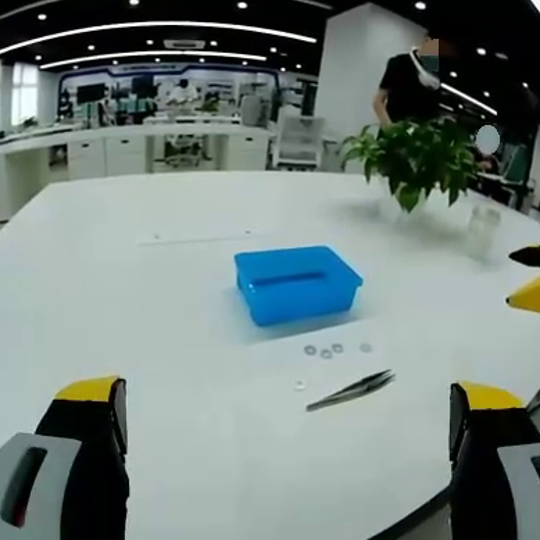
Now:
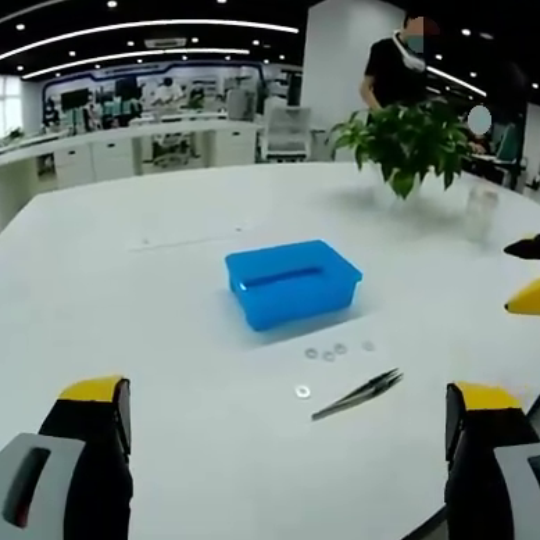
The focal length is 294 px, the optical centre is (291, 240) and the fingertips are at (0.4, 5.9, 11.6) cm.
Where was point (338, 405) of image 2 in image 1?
[331, 399]
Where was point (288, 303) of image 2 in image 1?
[291, 303]
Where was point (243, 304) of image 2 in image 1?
[249, 302]
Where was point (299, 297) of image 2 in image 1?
[302, 297]
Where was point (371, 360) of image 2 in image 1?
[367, 360]
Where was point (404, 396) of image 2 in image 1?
[397, 396]
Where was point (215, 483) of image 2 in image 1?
[210, 468]
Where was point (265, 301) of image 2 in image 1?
[270, 300]
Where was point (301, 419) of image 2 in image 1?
[297, 411]
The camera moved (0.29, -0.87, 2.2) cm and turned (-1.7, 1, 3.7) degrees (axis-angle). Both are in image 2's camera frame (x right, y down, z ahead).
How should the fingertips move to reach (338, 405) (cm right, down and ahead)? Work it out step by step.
Match in image 1: (331, 399)
Lens distortion: too large to triangulate
Depth ~ 26.8 cm
Right of the camera ~ 4.9 cm
Down from the camera ~ 17.1 cm
From the fingertips = (right, down, depth) - fingertips = (4.9, 17.1, 26.8) - (0.4, 5.9, 11.6) = (4.5, 11.2, 15.2) cm
Would closing now pinch that exact spot? no
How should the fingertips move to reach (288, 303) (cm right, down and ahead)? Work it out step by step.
Match in image 1: (291, 303)
Lens distortion: small
Without the rotation = (291, 303) rotated by (1.7, -1, -3.7) degrees = (290, 294)
Disparity in y = 294 - 303 = -9 px, too small to triangulate
Depth ~ 36.0 cm
Right of the camera = (x - centre x) * depth / focal length = (288 - 291) * 36.0 / 294 = -0.4 cm
Down from the camera = (y - centre y) * depth / focal length = (303 - 240) * 36.0 / 294 = 7.7 cm
From the fingertips = (right, down, depth) - fingertips = (-0.4, 7.7, 36.0) - (0.4, 5.9, 11.6) = (-0.8, 1.8, 24.4) cm
Would closing now pinch that exact spot? no
